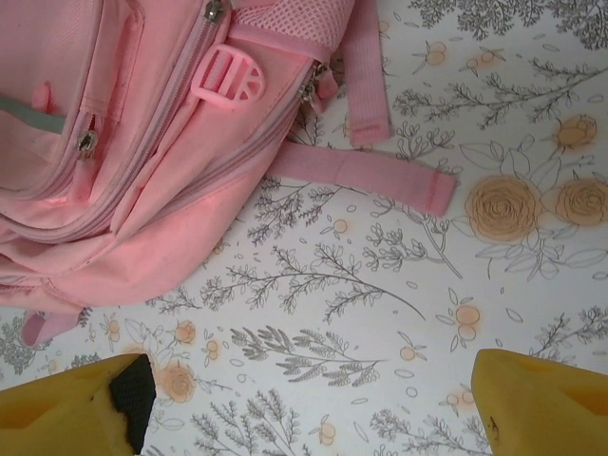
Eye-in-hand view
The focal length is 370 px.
Input: How much do the fingers need to go left or right to get in line with the loose strap at (366, 173)? [inches]
Output: 1.5 right
Input: If the hand keeps moving straight where it points, how far until the fingertips are level with the loose strap at (366, 173)? [inches] Digits only.
Output: 6.5
Input: I need to know whether the bag at (115, 171) is less than 10 in from the hand's fingertips. (yes/no)
Output: Yes
